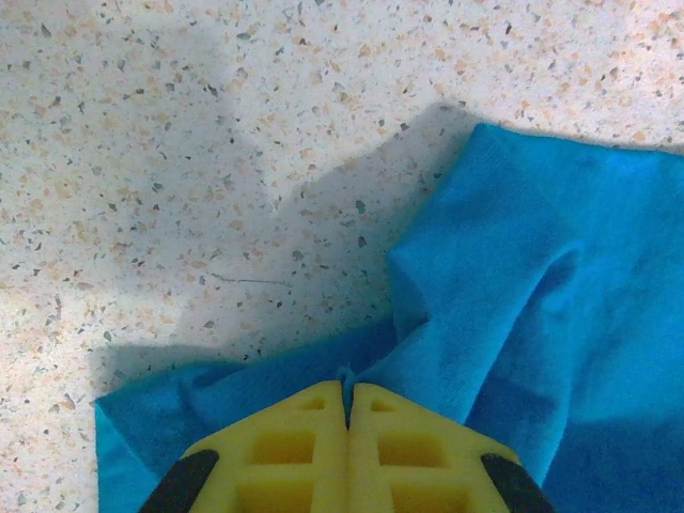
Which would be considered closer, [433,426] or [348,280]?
[433,426]

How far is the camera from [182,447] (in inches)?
5.33

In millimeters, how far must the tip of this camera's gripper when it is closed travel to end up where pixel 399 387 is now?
25

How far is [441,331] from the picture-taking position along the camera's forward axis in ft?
0.40

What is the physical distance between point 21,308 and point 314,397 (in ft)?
0.40

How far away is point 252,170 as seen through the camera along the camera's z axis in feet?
0.45

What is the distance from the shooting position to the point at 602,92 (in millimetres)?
135

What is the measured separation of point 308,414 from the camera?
7.5cm

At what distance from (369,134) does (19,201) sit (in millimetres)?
119

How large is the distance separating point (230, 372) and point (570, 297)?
11.7 centimetres

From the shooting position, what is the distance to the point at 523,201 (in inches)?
5.10

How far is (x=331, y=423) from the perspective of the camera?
7.2cm

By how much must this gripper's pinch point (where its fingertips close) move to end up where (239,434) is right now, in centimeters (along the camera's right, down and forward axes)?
(-1.8, -0.5, -2.5)

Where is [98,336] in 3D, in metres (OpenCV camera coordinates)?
(-0.085, 0.028, 0.144)

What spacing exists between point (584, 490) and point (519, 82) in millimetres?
142

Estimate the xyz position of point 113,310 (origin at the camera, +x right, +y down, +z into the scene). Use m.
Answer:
(-0.079, 0.019, 0.143)

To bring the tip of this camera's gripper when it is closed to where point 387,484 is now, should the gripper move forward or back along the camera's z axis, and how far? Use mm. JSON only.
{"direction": "back", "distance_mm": 37}

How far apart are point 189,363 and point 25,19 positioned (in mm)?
124

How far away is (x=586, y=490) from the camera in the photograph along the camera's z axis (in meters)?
0.14

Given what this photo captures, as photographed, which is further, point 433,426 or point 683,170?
point 683,170

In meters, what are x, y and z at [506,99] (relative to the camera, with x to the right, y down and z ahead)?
(0.054, -0.051, 0.135)

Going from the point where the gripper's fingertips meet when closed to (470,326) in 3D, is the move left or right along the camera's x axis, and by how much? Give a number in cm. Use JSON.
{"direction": "right", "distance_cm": 3.7}

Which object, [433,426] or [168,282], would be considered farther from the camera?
[168,282]

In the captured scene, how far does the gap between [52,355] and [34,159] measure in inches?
2.66

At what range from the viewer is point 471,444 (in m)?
0.07
